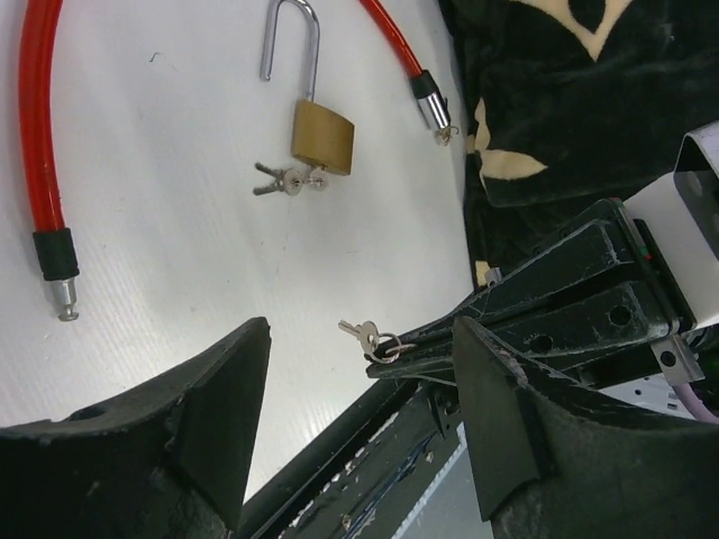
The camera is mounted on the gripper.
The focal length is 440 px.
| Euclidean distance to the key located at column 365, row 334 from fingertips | 0.06 m. |
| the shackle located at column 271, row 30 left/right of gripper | Left. |
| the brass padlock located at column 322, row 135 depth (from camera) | 0.35 m. |
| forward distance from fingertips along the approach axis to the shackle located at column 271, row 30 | 0.26 m. |
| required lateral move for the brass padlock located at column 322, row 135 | Left. |
